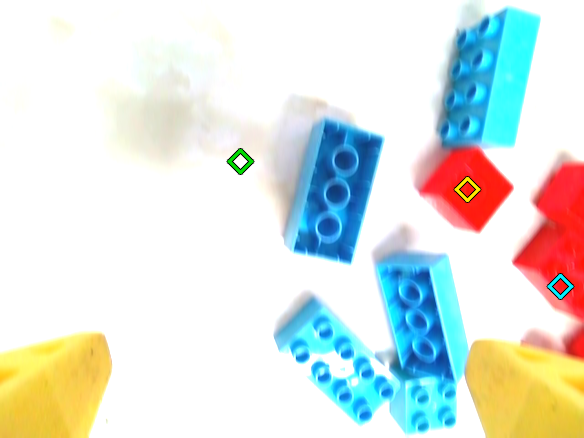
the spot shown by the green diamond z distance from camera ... 18.0cm
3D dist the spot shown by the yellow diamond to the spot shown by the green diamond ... 11.6cm
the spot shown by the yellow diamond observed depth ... 18.2cm
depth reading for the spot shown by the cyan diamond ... 20.3cm
